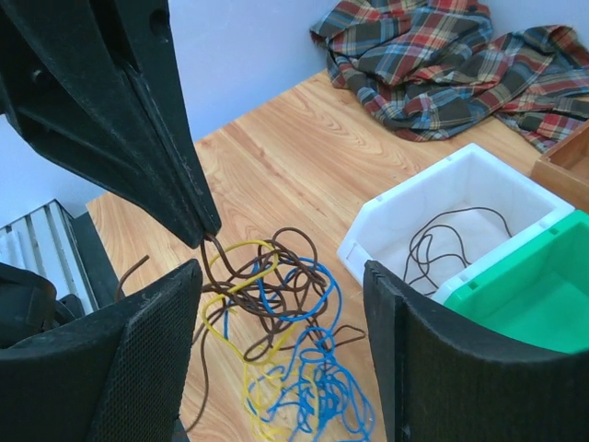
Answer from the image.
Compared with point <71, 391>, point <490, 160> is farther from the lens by 329mm.
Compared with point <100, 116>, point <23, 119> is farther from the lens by 22mm.
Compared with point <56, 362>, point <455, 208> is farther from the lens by 396mm.
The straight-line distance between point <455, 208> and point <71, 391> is 453mm.
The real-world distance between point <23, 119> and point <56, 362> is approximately 118mm.
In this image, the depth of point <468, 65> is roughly 580mm.
